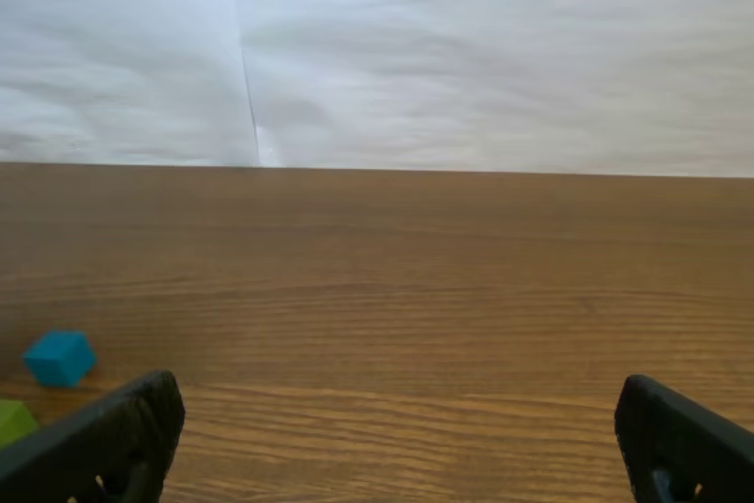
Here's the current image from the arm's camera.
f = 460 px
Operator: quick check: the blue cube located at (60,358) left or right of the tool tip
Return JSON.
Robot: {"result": "left"}
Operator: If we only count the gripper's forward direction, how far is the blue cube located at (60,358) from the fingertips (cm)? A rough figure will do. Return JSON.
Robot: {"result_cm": 16}
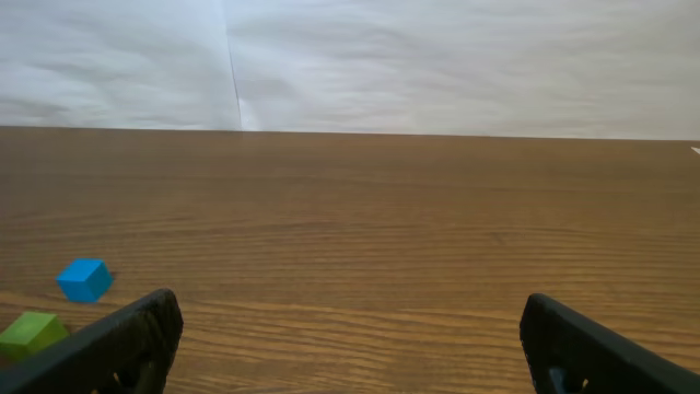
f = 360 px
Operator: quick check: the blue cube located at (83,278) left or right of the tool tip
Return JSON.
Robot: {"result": "left"}
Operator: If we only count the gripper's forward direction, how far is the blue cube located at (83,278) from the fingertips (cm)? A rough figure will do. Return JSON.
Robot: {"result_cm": 16}
